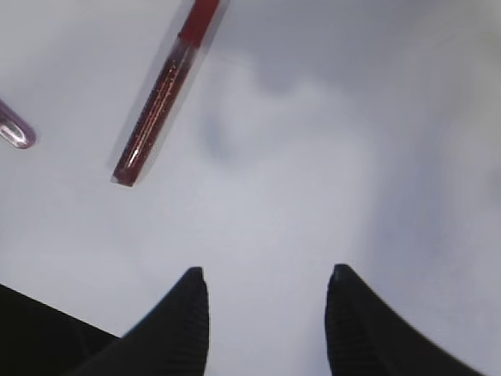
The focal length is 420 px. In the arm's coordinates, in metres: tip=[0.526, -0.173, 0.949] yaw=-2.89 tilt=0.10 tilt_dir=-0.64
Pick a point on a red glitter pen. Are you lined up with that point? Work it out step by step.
Red glitter pen: pixel (176, 68)
Where the gripper would land: (275, 146)
Offset right in the image ≈ -0.059 m
Offset up in the image ≈ 0.047 m
Image right, in the arm's axes = (cos(yaw), sin(yaw)) = (cos(-2.89), sin(-2.89)) = (-0.969, -0.249)
Image up, in the arm's axes = (-sin(yaw), cos(yaw)) = (0.249, -0.969)
Move = offset right · image right + offset up · image up = -0.059 · (-0.969, -0.249) + 0.047 · (0.249, -0.969) = (0.069, -0.031) m
Goal = tip + move = (0.526, -0.173) + (0.069, -0.031) = (0.595, -0.204) m
Length of the move = √(0.069² + (-0.031)²) = 0.076 m
Lined up (within 0.02 m)? 0.076 ≥ 0.02, so no
